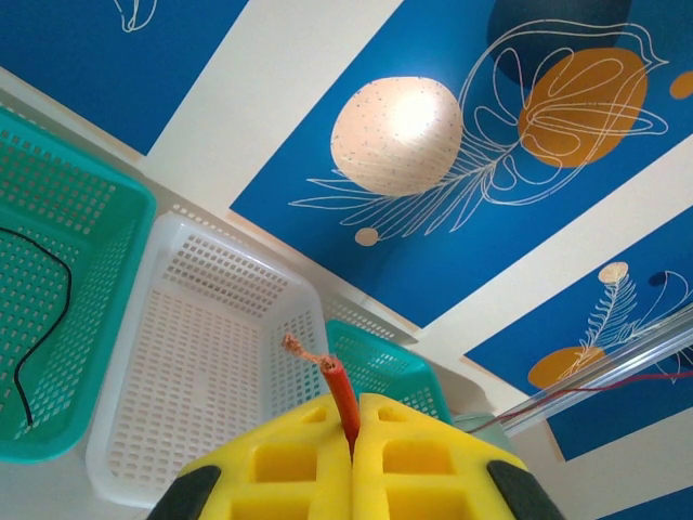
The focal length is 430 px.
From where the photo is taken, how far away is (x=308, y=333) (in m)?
0.62

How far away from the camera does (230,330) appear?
62.5cm

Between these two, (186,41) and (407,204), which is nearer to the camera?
(186,41)

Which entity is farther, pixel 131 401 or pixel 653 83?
pixel 653 83

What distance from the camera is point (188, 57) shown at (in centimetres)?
47.6

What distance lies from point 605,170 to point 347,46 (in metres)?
0.41

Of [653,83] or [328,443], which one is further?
[653,83]

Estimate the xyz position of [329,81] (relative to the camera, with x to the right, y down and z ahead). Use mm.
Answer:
(-21, -210, 503)

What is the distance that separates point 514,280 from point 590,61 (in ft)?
1.16

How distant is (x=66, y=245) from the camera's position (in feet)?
1.73

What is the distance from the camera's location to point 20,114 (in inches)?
19.66

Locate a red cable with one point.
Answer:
[344,399]

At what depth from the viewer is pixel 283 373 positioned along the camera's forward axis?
600 millimetres

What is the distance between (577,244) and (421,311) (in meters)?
0.28

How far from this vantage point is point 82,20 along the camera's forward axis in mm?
445

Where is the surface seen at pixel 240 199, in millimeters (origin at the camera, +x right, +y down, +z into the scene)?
(-149, -83, 596)

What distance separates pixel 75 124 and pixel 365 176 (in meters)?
0.37

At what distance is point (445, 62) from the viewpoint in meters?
0.50
